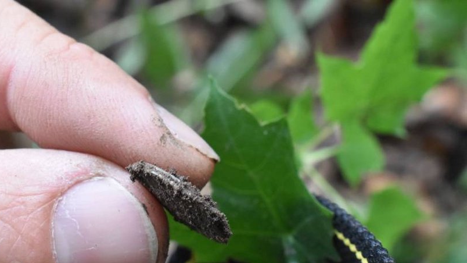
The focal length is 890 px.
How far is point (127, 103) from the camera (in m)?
0.136
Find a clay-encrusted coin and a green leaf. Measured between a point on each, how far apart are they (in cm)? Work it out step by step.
Clay-encrusted coin: pixel (183, 200), depth ≈ 12.0 cm
Green leaf: pixel (259, 196), depth ≈ 13.1 cm
Gap across the image ≈ 1.1 cm
Depth gap = 13.1 − 12.0 = 1.1 cm
Total distance = √(gap across the image² + depth gap²) = √(1.1² + 1.1²) = 1.6 cm
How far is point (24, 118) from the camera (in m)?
0.143
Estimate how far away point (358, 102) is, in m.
0.163
